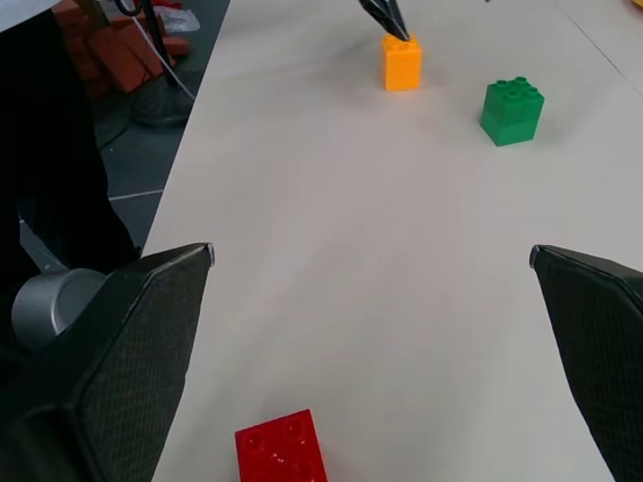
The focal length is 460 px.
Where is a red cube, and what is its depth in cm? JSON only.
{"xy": [279, 460], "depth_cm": 16.3}
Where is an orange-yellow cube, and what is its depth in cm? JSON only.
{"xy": [401, 56], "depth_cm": 38.2}
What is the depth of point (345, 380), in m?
0.22
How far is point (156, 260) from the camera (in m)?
0.08
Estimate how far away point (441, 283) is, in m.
0.26
